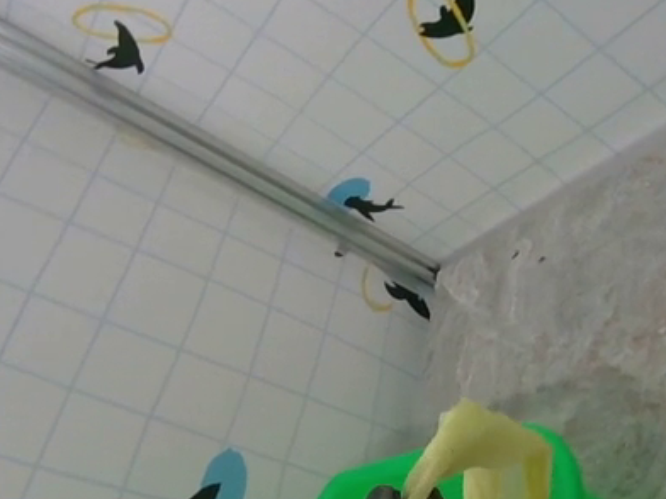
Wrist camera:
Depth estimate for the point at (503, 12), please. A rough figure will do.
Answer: It's 24 in away.
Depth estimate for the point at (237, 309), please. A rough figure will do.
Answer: It's 32 in away.
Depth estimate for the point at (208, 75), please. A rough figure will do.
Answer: It's 30 in away.
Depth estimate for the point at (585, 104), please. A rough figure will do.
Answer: It's 27 in away.
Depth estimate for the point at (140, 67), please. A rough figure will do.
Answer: It's 31 in away.
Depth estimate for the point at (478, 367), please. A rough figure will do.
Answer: It's 29 in away.
